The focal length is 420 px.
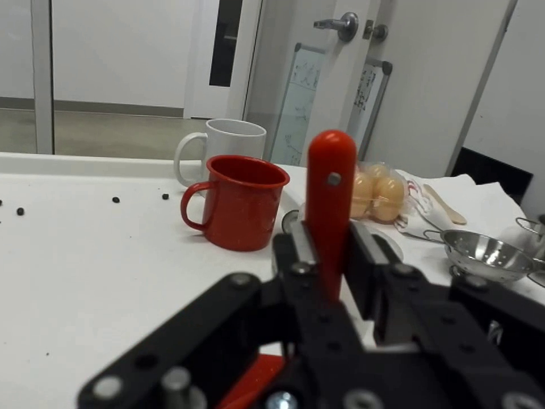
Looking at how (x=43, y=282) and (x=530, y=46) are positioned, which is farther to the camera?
(x=530, y=46)

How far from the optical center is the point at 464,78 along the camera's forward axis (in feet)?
3.622

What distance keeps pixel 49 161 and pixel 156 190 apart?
13.8 centimetres

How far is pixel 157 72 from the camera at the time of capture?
10.204 ft

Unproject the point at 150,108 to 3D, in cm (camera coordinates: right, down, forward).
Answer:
(-95.3, -74.9, 320.7)

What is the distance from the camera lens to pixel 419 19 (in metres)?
1.232

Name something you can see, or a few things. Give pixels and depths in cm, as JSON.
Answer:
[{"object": "red spoon handle", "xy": [331, 181], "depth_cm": 15.4}]

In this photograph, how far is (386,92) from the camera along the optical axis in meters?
1.359

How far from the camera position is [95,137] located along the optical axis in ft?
8.511

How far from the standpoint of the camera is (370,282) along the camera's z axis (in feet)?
0.456

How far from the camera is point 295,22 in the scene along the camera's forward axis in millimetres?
1757

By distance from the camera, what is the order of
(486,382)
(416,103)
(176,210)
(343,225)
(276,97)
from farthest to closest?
(276,97), (416,103), (176,210), (343,225), (486,382)

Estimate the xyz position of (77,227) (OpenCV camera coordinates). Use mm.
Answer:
(-201, 24, 417)

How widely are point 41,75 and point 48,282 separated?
1561mm

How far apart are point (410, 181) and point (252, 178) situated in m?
0.284

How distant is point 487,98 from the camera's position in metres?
1.051

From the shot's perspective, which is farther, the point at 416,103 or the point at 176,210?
the point at 416,103

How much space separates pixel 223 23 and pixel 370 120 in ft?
7.142
